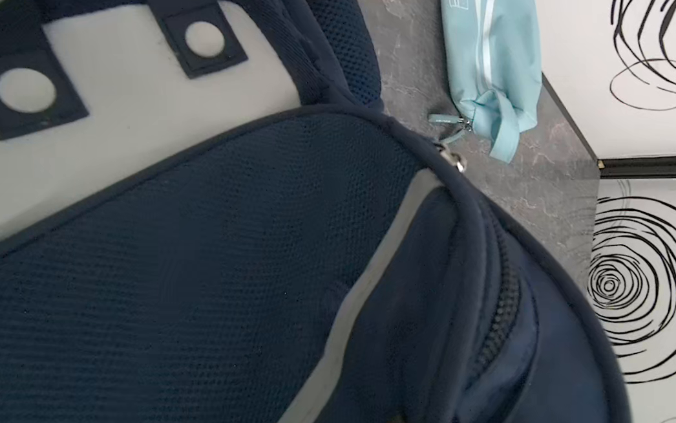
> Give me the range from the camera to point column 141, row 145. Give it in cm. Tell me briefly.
Approximately 13.7 centimetres.
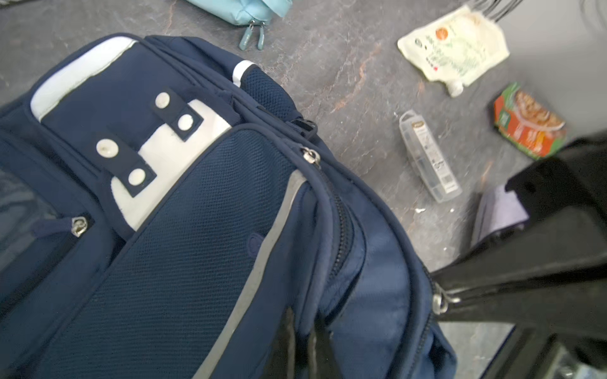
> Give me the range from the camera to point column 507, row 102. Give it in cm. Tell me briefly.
Approximately 39.9 centimetres.
